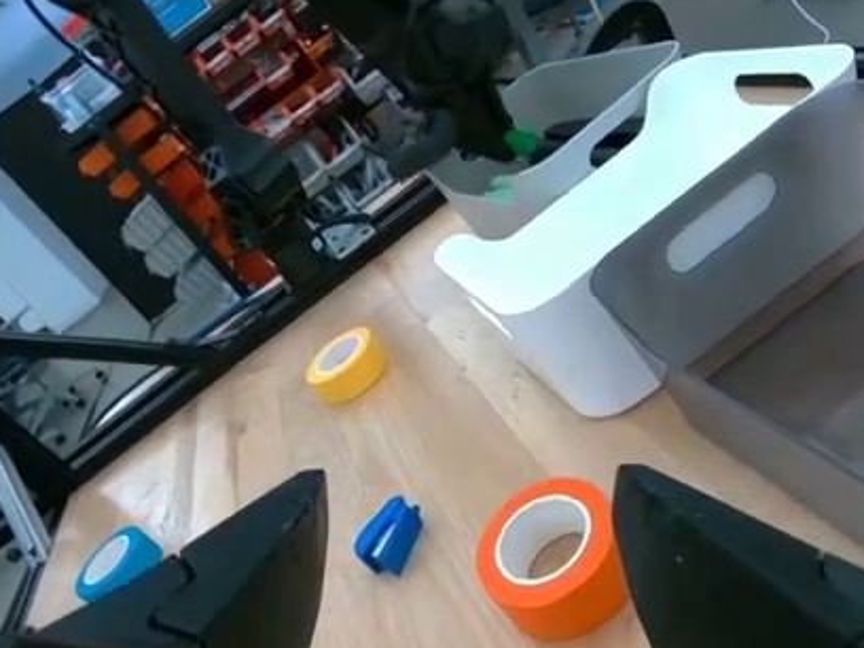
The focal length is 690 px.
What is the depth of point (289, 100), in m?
2.25
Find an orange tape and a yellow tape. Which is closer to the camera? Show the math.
Orange tape: at (558, 604), depth ≈ 25.4 cm
Yellow tape: at (346, 369), depth ≈ 51.0 cm
Depths: 25.4 < 51.0
Closer to the camera: orange tape
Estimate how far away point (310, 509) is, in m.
0.09
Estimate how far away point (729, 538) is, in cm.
7.8
